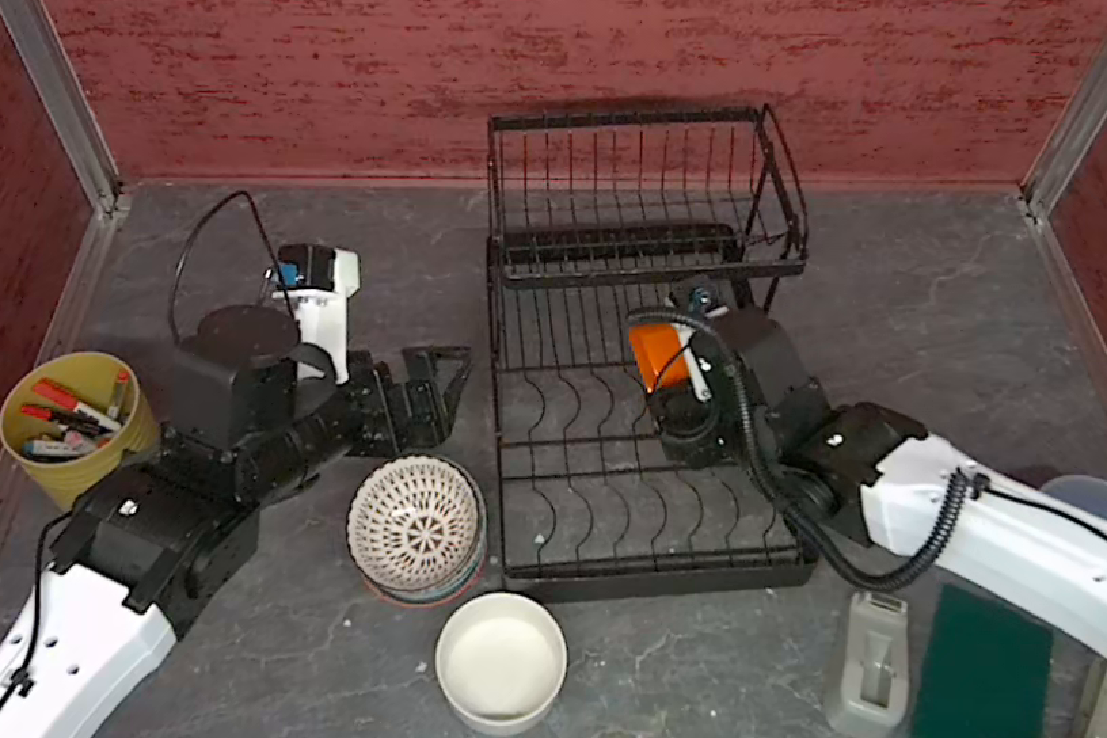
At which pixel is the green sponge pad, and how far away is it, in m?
(982, 689), 0.852 m
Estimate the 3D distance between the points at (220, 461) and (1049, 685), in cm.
73.9
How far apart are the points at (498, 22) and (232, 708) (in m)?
0.727
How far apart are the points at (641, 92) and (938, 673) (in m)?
0.675
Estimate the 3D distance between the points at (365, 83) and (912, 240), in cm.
68.7
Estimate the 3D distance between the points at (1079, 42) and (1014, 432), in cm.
45.2
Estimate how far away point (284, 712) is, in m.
0.837
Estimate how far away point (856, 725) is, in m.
0.807
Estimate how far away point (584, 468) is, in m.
0.993
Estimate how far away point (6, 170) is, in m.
1.056
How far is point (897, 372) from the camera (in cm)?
107.2
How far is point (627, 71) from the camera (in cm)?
112.7
